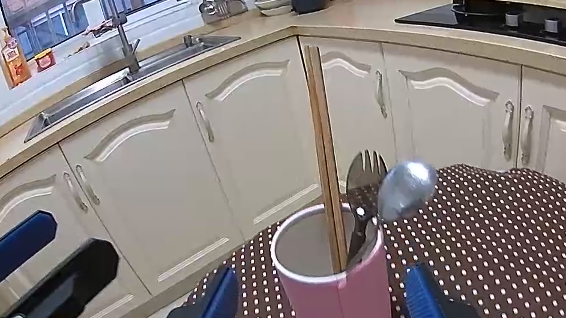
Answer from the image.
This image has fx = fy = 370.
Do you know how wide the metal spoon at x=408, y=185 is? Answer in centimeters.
Roughly 3.3 cm
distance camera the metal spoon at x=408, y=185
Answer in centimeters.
Roughly 24.5 cm
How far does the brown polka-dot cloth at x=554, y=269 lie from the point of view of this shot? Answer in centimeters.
Roughly 30.5 cm
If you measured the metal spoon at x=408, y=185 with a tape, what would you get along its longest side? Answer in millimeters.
Roughly 48 mm
